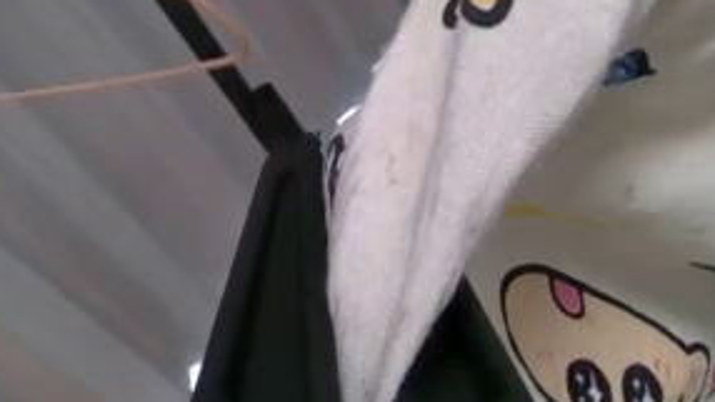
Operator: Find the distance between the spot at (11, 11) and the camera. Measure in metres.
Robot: Maybe 1.089 metres.
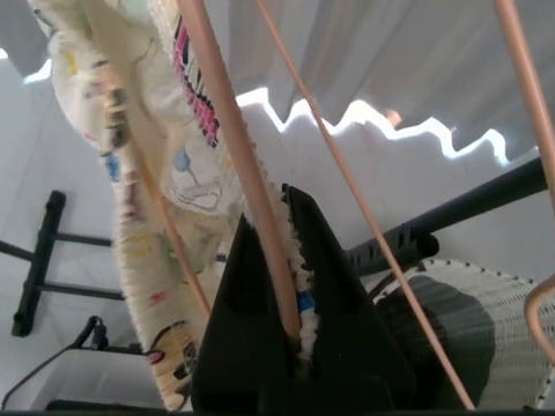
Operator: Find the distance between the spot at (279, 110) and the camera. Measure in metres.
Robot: Maybe 1.223 metres.
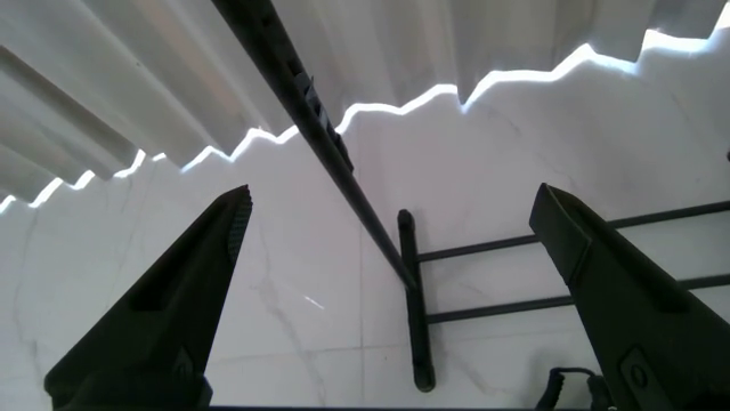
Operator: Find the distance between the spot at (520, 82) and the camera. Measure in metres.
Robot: Maybe 1.044 metres.
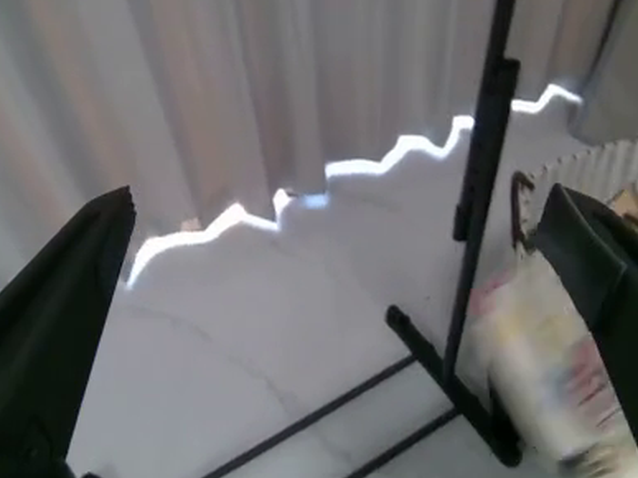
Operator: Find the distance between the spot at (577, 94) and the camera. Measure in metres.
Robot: Maybe 1.707 metres.
